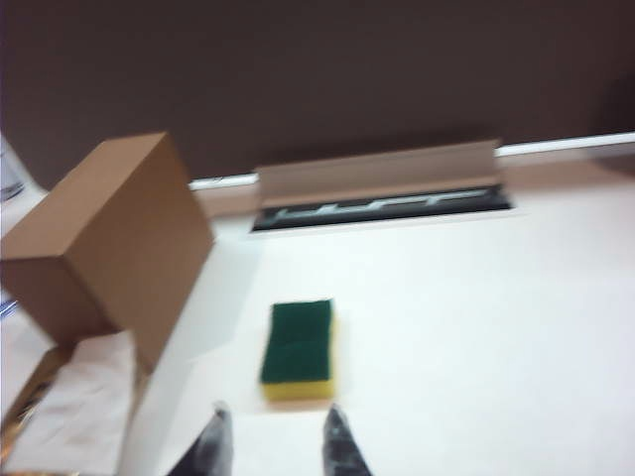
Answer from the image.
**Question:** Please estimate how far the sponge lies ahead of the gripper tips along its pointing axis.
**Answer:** 23.3cm

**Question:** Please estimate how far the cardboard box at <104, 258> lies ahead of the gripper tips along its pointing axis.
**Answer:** 28.8cm

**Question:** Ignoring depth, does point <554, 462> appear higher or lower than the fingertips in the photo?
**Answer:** Lower

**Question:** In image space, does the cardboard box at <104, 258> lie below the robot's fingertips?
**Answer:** No

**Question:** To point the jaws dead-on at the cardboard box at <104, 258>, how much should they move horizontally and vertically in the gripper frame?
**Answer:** Left: 20.4cm, down: 16.0cm

